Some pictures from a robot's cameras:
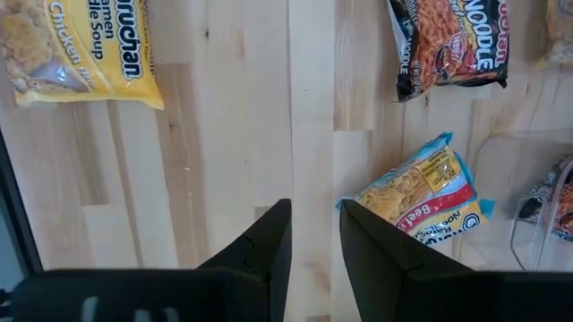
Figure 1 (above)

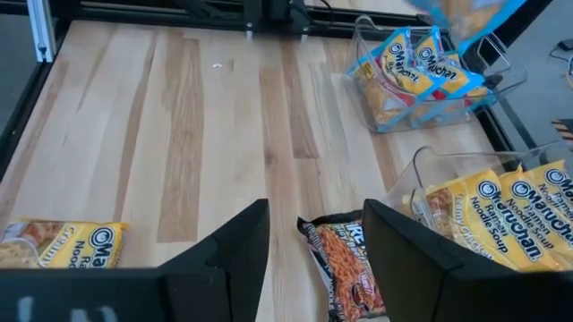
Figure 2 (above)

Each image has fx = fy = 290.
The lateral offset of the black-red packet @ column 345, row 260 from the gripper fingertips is 49 mm to the right.
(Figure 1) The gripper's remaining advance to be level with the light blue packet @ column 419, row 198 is 156 mm.
